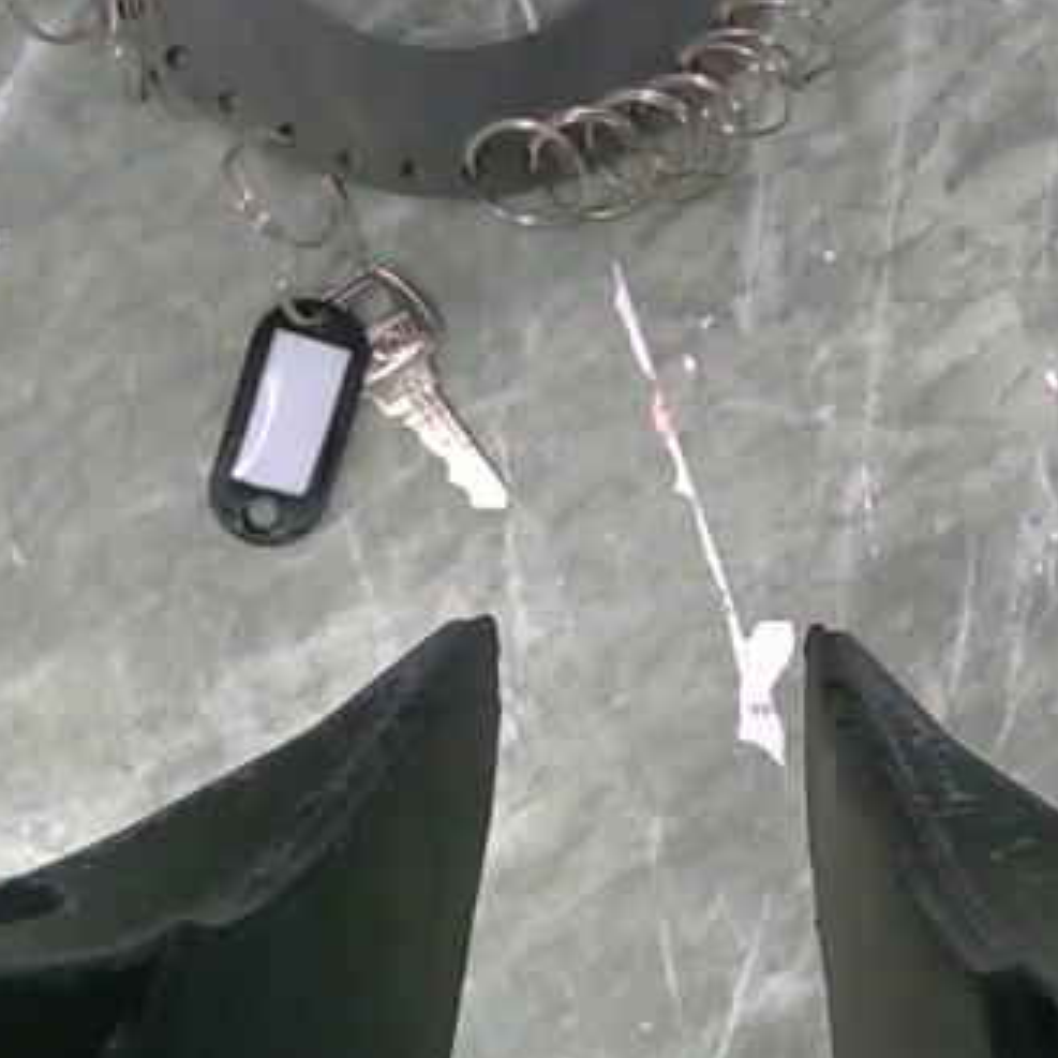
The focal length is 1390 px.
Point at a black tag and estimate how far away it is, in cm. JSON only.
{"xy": [303, 361], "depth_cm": 26.0}
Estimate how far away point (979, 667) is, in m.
0.314
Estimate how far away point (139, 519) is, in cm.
26.3
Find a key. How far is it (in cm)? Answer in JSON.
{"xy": [410, 400], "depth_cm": 27.0}
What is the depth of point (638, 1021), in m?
0.312
